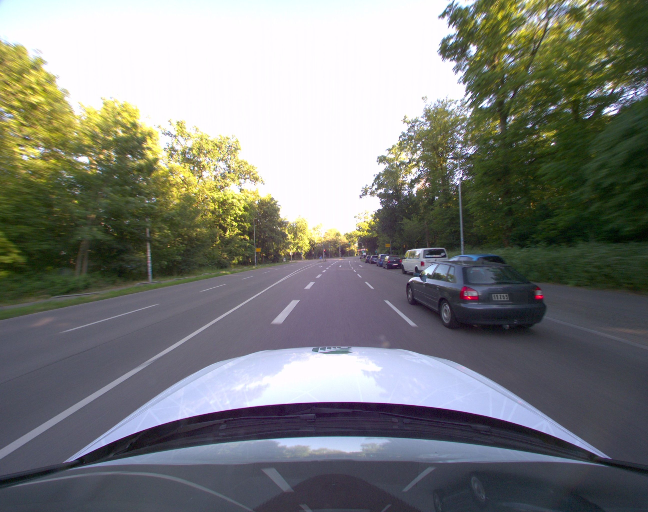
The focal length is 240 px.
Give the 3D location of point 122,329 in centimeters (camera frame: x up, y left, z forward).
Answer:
(-162, 448, 527)

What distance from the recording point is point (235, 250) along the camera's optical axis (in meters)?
34.9

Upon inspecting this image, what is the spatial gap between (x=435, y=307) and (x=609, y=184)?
27.7 ft

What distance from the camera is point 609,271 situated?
28.1 feet

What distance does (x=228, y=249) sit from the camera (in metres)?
33.2

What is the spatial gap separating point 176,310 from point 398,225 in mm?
37339

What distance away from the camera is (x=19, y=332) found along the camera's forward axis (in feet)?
17.5

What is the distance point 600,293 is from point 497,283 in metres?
7.04

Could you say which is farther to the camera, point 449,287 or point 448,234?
point 448,234

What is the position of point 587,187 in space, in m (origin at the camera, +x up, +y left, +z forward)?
(2.50, -9.82, 9.18)

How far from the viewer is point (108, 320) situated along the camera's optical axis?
618 cm

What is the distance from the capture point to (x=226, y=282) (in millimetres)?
15225

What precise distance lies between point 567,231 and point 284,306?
16.4 meters

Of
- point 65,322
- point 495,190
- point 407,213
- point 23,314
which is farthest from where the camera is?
point 407,213

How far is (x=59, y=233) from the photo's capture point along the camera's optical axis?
694 inches

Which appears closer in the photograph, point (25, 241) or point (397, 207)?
point (25, 241)

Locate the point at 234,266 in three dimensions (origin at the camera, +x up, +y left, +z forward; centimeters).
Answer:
(-169, 1400, 3599)

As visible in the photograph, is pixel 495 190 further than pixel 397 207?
No

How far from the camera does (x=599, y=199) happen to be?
9.32 meters

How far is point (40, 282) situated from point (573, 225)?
28.0 meters

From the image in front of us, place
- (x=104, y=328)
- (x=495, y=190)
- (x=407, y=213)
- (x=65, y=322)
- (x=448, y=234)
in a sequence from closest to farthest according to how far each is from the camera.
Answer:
1. (x=104, y=328)
2. (x=65, y=322)
3. (x=495, y=190)
4. (x=448, y=234)
5. (x=407, y=213)

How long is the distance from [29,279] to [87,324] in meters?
10.7

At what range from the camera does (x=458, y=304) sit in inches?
182
